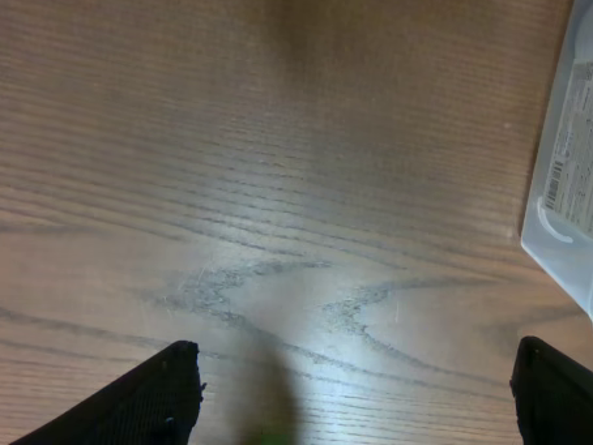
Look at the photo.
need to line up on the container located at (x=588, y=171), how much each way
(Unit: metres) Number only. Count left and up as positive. -0.113, 0.002
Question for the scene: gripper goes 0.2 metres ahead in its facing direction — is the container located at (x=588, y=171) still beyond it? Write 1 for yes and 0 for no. 0
